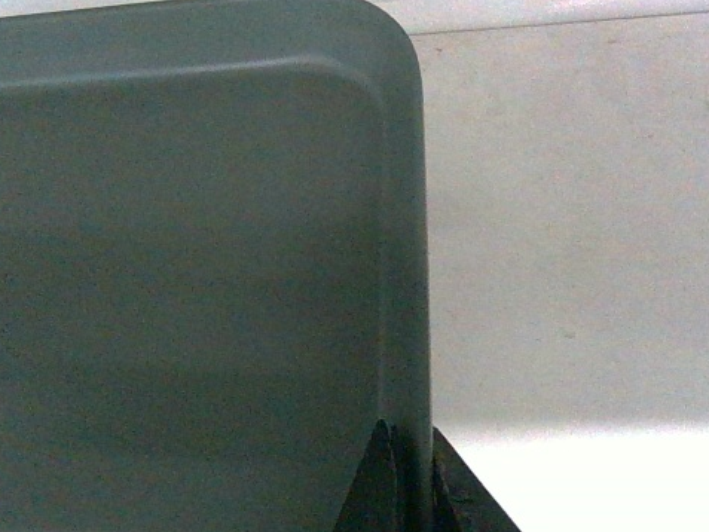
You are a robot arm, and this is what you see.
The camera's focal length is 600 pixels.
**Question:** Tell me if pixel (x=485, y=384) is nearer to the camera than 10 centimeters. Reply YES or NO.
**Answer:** NO

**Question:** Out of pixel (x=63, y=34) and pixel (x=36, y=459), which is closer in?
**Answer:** pixel (x=36, y=459)

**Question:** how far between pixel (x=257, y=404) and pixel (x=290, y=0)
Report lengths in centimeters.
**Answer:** 10

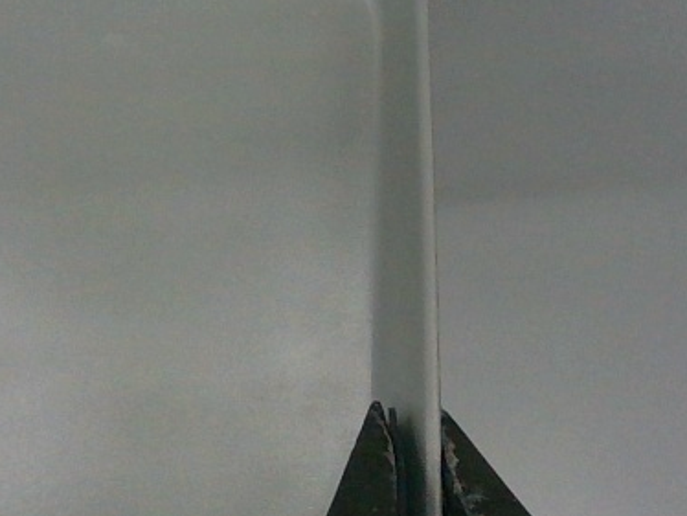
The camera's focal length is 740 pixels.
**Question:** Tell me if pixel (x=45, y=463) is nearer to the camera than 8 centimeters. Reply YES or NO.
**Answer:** NO

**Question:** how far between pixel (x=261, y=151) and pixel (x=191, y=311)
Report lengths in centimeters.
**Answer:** 3

